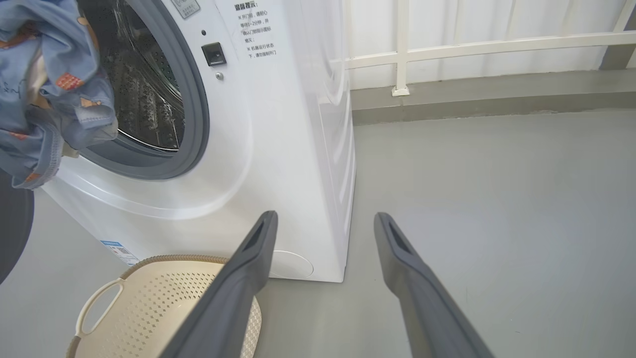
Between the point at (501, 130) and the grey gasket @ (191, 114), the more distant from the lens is the point at (501, 130).
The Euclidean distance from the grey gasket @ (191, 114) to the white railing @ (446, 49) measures 0.973 m.
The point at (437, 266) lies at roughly 0.506 m from the camera.
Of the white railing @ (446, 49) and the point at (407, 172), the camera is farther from the white railing @ (446, 49).
